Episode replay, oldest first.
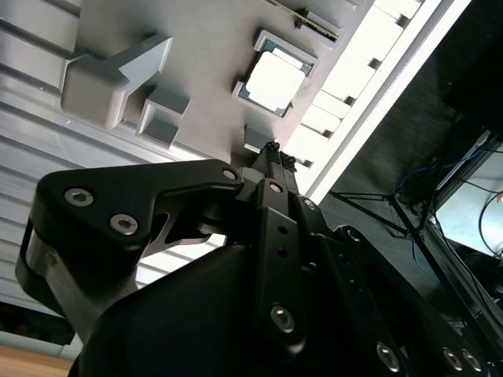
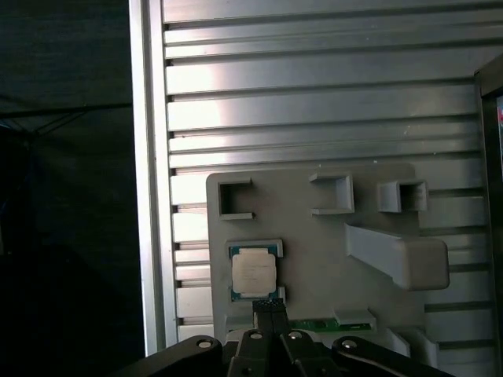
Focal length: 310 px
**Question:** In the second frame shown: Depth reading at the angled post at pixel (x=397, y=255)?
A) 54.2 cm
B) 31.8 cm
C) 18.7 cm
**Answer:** C

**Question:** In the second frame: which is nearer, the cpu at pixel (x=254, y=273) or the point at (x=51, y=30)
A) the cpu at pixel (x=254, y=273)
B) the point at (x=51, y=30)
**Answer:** A

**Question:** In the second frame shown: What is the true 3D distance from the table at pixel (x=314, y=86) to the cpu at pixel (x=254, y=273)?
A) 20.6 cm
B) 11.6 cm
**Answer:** A

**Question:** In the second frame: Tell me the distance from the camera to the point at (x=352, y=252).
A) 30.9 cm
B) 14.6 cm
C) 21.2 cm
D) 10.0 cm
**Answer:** A

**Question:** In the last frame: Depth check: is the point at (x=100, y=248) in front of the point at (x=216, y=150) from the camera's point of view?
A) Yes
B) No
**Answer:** B

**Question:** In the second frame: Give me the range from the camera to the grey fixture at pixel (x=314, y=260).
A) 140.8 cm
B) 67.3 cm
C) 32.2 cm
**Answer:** C

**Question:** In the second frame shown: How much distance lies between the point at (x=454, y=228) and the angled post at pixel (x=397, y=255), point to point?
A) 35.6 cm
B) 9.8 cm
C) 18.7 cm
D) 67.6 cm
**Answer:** C

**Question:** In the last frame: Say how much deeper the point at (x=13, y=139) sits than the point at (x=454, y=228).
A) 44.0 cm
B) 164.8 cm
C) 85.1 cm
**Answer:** C

